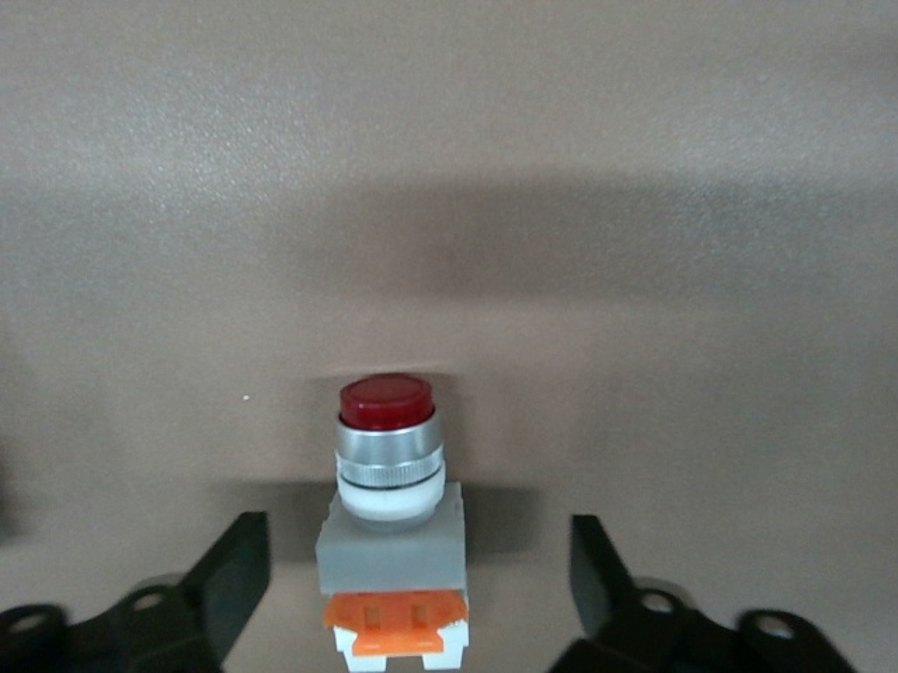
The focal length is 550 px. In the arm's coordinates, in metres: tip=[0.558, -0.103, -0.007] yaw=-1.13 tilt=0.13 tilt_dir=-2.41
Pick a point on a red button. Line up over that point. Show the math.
Red button: pixel (387, 520)
Spot straight below the gripper: (419, 548)
Error right in the image ≈ -0.006 m
Error up in the image ≈ 0.025 m
Image right, in the arm's axes = (cos(yaw), sin(yaw)) = (cos(-1.13), sin(-1.13)) = (0.427, -0.904)
Image up, in the arm's axes = (-sin(yaw), cos(yaw)) = (0.904, 0.427)
Move = error right × image right + error up × image up = -0.006 × (0.427, -0.904) + 0.025 × (0.904, 0.427) = (0.020, 0.016) m
Target = tip + move = (0.558, -0.103) + (0.020, 0.016) = (0.578, -0.087) m
Length of the move = √(0.020² + 0.016²) = 0.026 m
Already lined up (within 0.02 m)? 0.026 ≥ 0.02, so no
